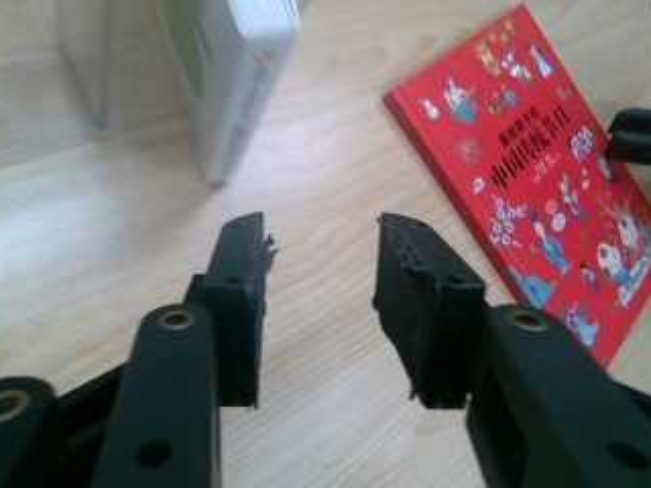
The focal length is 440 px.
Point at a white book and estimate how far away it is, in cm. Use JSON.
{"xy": [241, 70], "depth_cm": 11.8}
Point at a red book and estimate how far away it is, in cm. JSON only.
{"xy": [538, 161], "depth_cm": 32.1}
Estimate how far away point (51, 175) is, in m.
0.203
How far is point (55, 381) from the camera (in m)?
0.189
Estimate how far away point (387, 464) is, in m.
0.242
